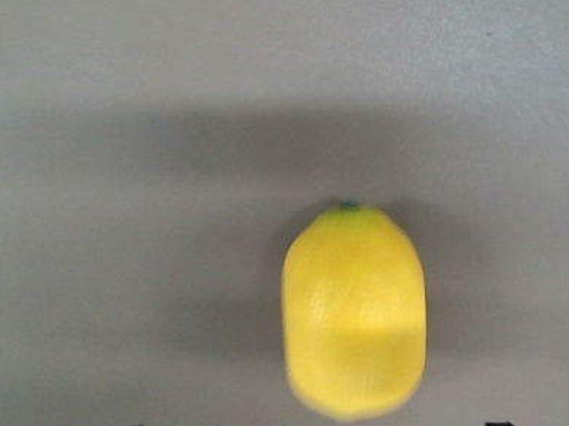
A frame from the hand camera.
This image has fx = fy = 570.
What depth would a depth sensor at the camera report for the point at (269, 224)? Estimated at 266 mm.
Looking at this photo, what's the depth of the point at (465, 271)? Depth: 254 mm.
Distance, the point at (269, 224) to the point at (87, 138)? It's about 92 mm.
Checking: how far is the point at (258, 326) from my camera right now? The camera is 278 mm from the point at (258, 326).
